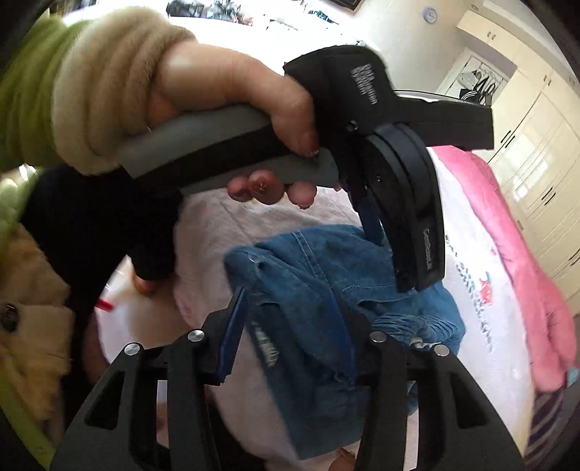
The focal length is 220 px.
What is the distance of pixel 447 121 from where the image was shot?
71 millimetres

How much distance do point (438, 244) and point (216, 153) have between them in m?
0.113

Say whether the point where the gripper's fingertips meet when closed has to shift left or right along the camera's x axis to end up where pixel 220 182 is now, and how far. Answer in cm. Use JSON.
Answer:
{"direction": "left", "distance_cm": 3.4}

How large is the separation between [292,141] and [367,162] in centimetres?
3.0

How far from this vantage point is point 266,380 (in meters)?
0.151

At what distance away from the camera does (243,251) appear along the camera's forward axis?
188mm

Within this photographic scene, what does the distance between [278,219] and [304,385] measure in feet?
0.508

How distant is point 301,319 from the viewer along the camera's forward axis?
0.147m

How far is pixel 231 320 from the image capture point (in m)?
0.092

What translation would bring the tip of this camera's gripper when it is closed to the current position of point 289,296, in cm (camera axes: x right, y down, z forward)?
(0.0, 0.5, 2.7)

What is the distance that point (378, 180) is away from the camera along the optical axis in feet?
0.263

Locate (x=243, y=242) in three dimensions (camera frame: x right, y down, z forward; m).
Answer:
(-0.041, 0.003, 0.206)

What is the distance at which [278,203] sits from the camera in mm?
233

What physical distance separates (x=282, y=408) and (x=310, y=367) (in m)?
0.043

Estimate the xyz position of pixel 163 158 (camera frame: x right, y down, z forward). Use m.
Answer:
(-0.059, -0.038, 0.088)

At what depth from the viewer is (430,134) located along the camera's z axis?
0.075 m

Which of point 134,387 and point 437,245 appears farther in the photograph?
point 437,245

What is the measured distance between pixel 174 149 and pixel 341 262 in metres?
0.149

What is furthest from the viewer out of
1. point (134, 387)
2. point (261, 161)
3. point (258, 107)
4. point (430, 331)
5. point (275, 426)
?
point (430, 331)

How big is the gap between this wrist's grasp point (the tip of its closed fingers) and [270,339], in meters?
0.049

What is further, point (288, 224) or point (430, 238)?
point (288, 224)

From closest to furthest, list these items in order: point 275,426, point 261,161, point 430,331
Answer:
1. point 261,161
2. point 275,426
3. point 430,331

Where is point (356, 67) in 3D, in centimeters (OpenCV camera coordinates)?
(2.3, -5.7, 5.6)

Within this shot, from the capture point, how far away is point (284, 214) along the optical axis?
8.94 inches

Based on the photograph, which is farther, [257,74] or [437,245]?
[437,245]

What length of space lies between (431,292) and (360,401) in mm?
137

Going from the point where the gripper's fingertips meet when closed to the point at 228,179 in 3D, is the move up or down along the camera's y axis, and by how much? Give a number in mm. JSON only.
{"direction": "up", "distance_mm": 66}
